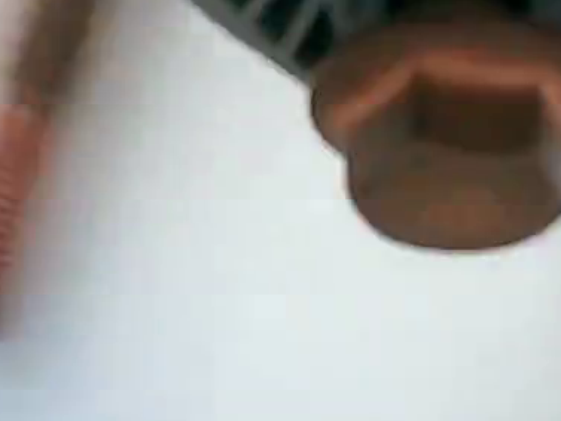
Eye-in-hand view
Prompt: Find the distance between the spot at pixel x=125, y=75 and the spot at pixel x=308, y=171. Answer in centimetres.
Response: 5.3

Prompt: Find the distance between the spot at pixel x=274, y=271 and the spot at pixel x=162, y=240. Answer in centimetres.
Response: 3.2

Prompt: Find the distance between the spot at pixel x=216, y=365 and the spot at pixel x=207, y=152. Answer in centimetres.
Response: 6.2

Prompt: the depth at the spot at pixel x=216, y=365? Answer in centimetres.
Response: 19.3

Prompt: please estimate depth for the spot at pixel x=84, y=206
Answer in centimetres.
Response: 18.2

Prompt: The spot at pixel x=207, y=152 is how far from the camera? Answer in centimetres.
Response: 18.0

